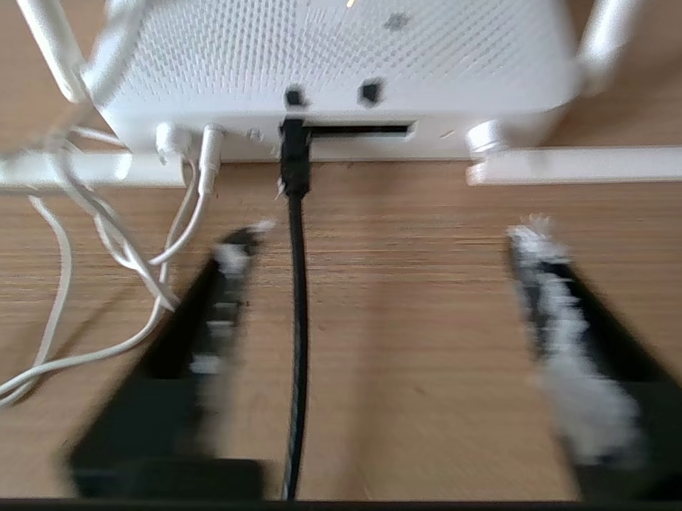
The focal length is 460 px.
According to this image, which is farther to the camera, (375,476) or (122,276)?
(122,276)

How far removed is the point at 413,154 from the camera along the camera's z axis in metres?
0.21

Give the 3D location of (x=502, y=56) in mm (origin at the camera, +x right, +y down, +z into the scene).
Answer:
(68, -83, 193)

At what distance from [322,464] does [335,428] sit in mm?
14

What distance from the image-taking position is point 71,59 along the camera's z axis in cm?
20.9

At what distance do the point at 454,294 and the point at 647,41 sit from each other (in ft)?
0.58

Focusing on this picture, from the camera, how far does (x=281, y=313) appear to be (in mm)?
193

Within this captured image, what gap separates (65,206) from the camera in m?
0.22

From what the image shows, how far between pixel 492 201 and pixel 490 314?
53 millimetres

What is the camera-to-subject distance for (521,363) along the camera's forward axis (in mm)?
180

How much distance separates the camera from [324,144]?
207mm

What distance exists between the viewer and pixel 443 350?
0.604 feet

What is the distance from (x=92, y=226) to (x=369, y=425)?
15.1 centimetres

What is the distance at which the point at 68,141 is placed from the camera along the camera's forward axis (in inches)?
9.02

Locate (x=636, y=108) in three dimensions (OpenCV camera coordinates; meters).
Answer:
(0.145, -0.072, 0.224)

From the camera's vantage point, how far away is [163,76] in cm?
19.5

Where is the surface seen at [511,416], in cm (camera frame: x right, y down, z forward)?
(6.4, 6.1, 17.2)

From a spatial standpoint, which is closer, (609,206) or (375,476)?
(375,476)

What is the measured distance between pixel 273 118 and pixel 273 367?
0.334ft

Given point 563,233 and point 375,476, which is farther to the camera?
point 563,233

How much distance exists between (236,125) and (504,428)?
16.2cm
